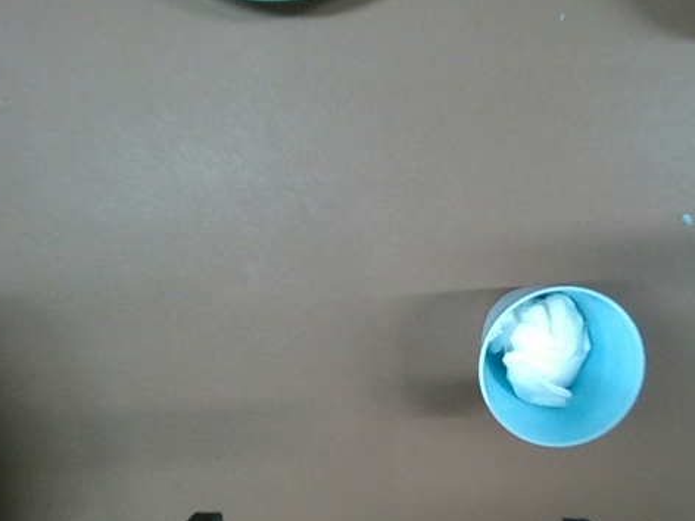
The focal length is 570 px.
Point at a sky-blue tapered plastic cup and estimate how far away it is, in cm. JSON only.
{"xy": [608, 384], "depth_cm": 29.3}
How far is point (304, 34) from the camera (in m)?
0.31
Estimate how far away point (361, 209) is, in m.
0.33
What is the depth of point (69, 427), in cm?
36.0
